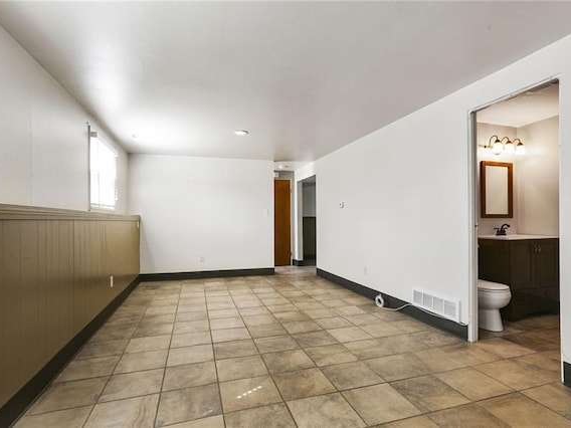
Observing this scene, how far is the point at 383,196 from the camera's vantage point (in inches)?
157

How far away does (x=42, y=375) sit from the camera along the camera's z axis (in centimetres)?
209

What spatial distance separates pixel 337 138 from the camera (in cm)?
460

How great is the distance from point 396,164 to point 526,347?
217 cm

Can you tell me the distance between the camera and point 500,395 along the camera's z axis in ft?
6.26

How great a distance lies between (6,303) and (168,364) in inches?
44.8

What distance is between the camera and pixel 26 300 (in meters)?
1.91

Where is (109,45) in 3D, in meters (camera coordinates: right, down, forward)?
(-1.16, -1.11, 2.18)

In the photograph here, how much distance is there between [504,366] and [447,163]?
5.69 ft

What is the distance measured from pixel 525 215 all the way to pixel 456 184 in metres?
1.95

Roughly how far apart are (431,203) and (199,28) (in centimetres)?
254

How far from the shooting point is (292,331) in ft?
10.2

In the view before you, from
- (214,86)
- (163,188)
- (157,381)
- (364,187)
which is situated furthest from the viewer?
(163,188)

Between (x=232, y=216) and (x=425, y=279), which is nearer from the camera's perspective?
(x=425, y=279)

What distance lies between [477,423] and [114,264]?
3.84 meters

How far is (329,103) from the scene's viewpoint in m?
3.23

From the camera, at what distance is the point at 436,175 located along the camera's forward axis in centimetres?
309

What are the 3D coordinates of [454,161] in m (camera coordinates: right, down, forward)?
(1.56, -0.48, 2.87)

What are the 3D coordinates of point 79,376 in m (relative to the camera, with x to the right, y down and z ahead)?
(-1.42, 1.12, 2.29)

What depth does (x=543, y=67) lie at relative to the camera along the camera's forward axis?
2136 millimetres

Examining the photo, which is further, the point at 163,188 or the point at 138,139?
the point at 163,188

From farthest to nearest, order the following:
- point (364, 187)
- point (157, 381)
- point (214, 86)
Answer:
point (364, 187)
point (214, 86)
point (157, 381)

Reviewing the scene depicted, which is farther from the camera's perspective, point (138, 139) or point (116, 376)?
point (138, 139)
